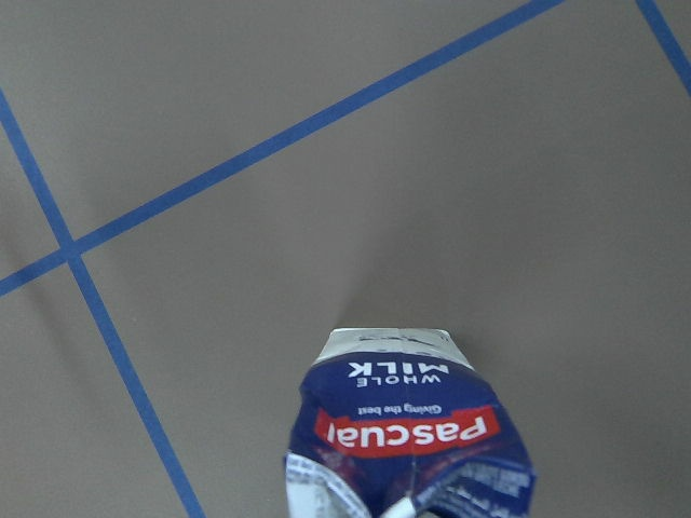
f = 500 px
[request] Tell me the distance between the camera and the spot at pixel 147,313. I need it in cm. Use a full sentence.
[reply] The depth of the spot at pixel 147,313 is 32.9 centimeters.
[request] Which is closer to where the photo was taken from, the spot at pixel 349,390 or the spot at pixel 412,27? Use a full sentence.
[reply] For the spot at pixel 349,390 versus the spot at pixel 412,27, closer to the camera is the spot at pixel 349,390.
[request] The spot at pixel 367,364 vs the spot at pixel 232,235: is the first one farther from the camera? Write 1 for yes and 0 for no.
[reply] 0
[request] How far off is the spot at pixel 174,23 from whoever took this picture, in cm? Use a full sentence.
[reply] The spot at pixel 174,23 has a depth from the camera of 33.1 centimeters.
